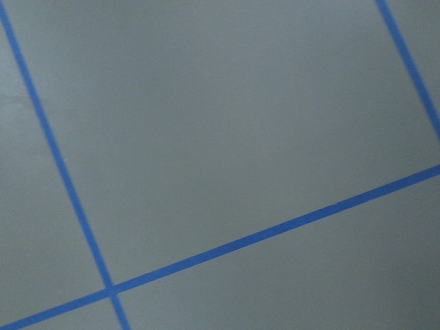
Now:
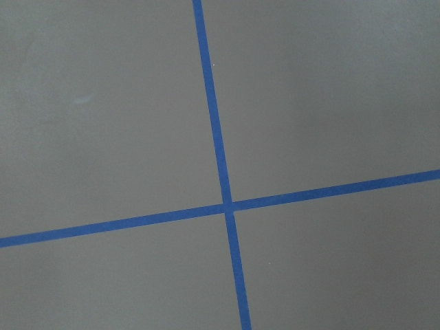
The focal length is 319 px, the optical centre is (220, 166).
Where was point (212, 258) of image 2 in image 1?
out of view
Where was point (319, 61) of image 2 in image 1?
[144, 139]
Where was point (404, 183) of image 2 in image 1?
[246, 241]
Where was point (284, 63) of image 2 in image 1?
[113, 148]
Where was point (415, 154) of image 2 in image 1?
[252, 211]
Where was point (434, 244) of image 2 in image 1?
[284, 295]
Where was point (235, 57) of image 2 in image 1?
[67, 152]
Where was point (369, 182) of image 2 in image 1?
[213, 247]
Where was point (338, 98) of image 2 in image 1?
[169, 172]
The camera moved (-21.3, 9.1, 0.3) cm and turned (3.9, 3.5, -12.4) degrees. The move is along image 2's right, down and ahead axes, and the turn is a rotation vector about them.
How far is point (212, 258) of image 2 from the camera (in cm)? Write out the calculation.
Match in image 1: out of view, so can't triangulate
Estimated depth ≈ 34.2 cm
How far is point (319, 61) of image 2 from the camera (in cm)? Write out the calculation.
Match in image 1: (144, 139)
Lens distortion: small
Corrected for the turn = (144, 139) rotated by (-3.9, -3.5, 12.4) degrees = (129, 142)
Disparity in x = 129 - 319 = -190 px
Pixels from centre = 129 - 220 = -91 px
Depth = (focal length × move right - pixels from centre × move ahead) / disparity = (319 × (-21.3) - (-91) × 0.3) / (-190) = (-6794.7 - (-27.3)) / (-190) = -6767.4 / (-190) = 35.6 cm
